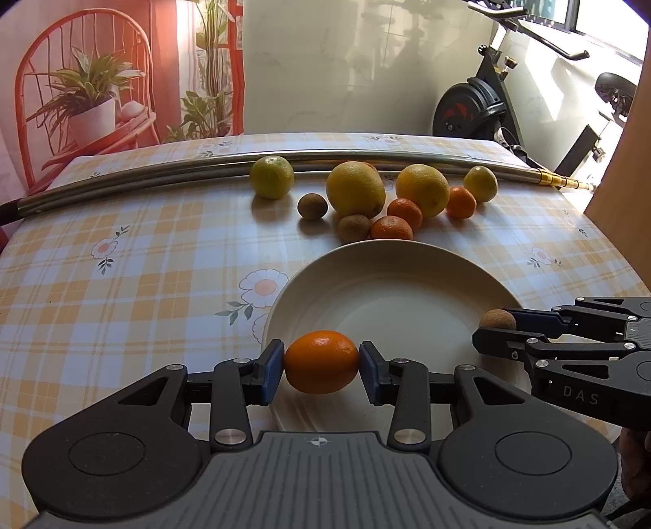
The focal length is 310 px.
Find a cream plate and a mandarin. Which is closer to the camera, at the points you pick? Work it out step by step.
Cream plate: pixel (309, 281), depth ≈ 20.9 cm
Mandarin: pixel (321, 361), depth ≈ 13.5 cm
Depths: 13.5 < 20.9
Answer: mandarin
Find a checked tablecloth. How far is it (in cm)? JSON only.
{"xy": [122, 285], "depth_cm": 22.0}
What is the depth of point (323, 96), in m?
1.261
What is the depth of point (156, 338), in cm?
19.2
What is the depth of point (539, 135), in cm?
97.1
